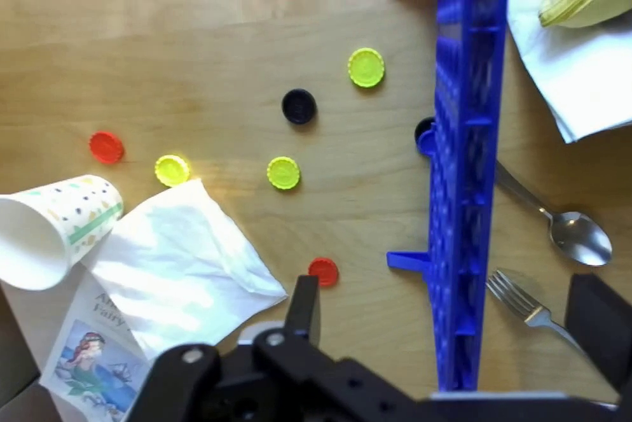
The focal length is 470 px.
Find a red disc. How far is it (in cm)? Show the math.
Position in the image: (105, 144)
Opposite edges: (93, 134), (118, 159)
Size in the image = sqrt((118 - 93)^2 + (159 - 134)^2) = 35 px
True size ≈ 3.5 cm
Distance = focal length * true size / size in the image = 470 * 3.5 / 35 = 47.0 cm
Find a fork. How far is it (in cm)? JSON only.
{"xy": [526, 307], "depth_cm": 50.3}
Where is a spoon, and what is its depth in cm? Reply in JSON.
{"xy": [577, 236], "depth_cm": 46.3}
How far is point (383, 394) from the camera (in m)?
0.09
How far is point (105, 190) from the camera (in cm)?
48.6
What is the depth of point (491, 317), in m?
0.52
